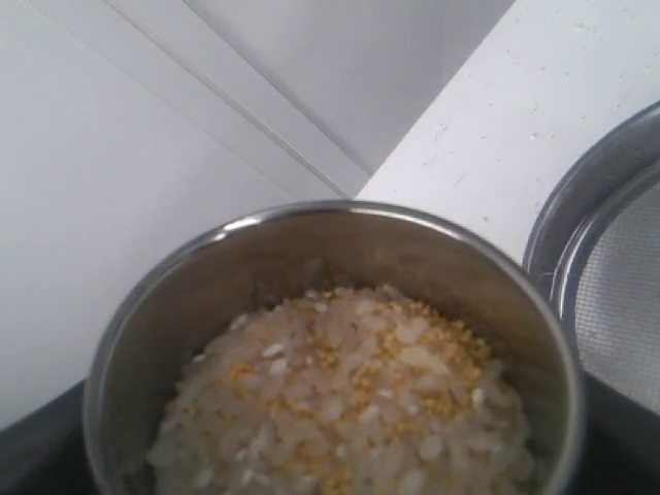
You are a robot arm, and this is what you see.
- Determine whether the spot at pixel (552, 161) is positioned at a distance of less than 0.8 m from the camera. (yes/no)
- yes
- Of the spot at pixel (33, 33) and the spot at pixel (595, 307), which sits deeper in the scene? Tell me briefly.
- The spot at pixel (33, 33) is further away.
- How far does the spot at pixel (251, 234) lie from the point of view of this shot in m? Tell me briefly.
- Somewhere near 0.099 m.
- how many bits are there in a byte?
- eight bits
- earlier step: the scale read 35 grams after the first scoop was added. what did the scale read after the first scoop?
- it read 35 grams.
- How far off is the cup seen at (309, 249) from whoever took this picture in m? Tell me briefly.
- 0.104 m or so.
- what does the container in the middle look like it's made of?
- it looks like it's made of shiny metal.
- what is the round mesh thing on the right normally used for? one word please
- sifting
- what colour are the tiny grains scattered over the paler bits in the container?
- they're a yellowish orange.
